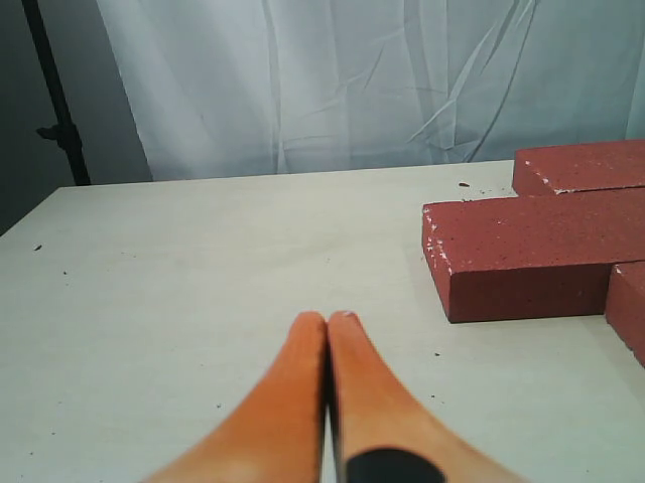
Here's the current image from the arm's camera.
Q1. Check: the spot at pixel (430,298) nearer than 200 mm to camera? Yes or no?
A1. No

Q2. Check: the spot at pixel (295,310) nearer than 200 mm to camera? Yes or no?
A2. No

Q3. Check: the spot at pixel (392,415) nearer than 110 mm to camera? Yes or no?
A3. Yes

